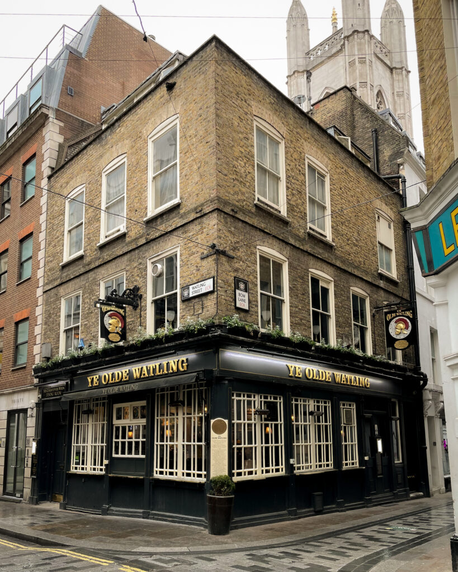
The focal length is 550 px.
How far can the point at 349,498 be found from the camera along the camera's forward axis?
47.8 feet

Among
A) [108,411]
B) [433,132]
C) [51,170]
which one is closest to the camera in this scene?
[433,132]

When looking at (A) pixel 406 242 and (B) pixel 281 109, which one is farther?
(A) pixel 406 242

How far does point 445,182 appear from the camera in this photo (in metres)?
7.42

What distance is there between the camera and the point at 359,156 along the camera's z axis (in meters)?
21.0

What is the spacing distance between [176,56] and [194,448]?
37.3 ft

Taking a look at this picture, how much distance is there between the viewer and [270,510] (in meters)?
11.9

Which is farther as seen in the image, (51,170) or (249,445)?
(51,170)

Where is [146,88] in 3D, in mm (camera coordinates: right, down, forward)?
(-2865, -6843, 19047)

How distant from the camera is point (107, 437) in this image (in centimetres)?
1401

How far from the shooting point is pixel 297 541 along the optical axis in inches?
392

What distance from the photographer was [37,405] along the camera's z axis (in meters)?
16.9

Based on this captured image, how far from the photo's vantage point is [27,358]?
59.9ft

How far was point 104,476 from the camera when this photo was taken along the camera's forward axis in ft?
45.5

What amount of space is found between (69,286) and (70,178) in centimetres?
360

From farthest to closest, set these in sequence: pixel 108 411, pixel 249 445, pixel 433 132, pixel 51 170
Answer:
pixel 51 170, pixel 108 411, pixel 249 445, pixel 433 132

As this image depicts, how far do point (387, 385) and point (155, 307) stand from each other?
803 cm

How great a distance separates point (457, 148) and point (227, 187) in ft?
18.5

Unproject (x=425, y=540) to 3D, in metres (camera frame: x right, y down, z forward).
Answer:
(3.66, 4.75, 10.25)

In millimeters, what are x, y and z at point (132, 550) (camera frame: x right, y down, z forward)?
(-1605, 4418, 9180)

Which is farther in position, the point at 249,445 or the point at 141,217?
the point at 141,217

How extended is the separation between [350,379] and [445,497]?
21.7 ft

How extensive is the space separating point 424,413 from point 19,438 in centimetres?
1377
